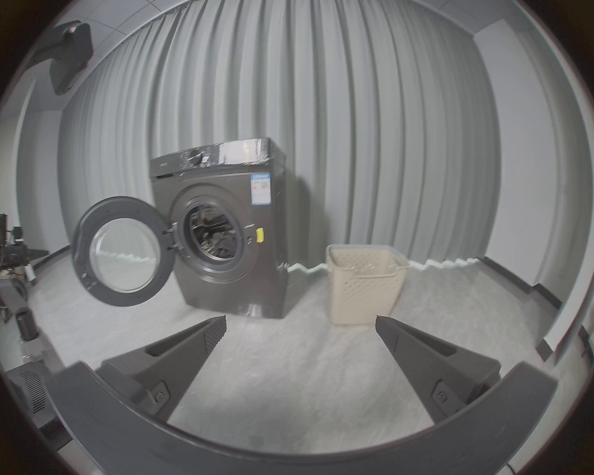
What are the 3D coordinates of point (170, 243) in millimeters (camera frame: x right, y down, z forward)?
(-572, 29, 614)

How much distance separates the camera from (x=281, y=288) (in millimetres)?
777

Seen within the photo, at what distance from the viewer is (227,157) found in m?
0.51

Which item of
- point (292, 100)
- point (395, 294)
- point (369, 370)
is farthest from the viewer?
point (292, 100)

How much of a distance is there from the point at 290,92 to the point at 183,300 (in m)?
1.54

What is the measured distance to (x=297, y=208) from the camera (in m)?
1.11

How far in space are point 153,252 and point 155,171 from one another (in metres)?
0.35

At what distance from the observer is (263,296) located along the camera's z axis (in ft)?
2.36

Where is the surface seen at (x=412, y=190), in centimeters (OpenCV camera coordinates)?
(86.9, -35.6, 102.1)

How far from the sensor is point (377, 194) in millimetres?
1071

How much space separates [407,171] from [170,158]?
1420mm

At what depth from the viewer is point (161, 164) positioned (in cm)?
52.6

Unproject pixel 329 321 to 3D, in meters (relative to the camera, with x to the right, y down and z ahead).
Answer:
(0.171, 0.443, 0.777)

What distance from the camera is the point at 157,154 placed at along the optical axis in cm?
94.8

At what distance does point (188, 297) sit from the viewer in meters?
0.78

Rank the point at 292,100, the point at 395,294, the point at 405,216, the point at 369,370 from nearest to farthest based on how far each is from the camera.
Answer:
the point at 369,370 → the point at 395,294 → the point at 292,100 → the point at 405,216

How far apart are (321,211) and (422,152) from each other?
2.927 feet

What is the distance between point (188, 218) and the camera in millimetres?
652

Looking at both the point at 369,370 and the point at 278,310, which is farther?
the point at 278,310

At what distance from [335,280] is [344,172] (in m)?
0.74

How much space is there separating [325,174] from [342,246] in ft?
1.73

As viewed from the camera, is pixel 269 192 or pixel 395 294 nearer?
pixel 269 192

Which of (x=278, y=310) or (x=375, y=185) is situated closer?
(x=278, y=310)
